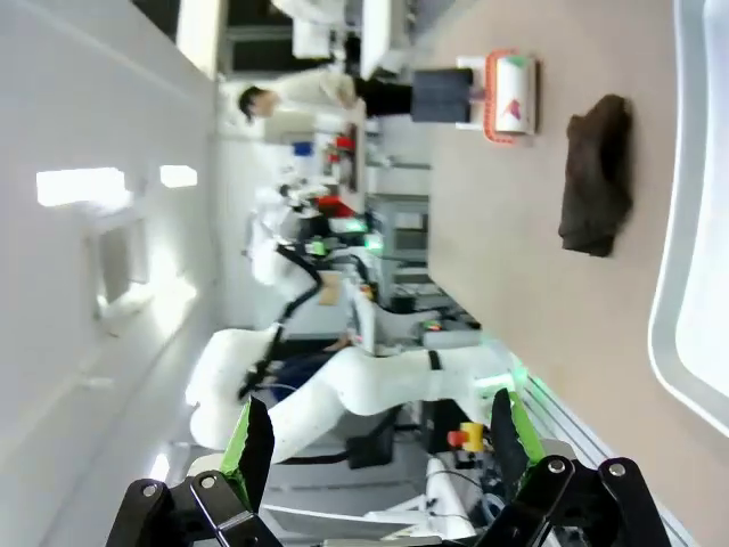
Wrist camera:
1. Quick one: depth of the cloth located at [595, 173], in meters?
0.337 meters.
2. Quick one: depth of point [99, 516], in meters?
1.943 meters.
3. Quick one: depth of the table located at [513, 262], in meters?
0.609 meters.
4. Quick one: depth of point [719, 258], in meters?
0.242 meters.
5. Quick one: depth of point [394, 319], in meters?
2.638 meters.
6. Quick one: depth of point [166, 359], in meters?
3.605 meters.
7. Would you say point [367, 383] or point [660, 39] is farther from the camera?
Point [367, 383].
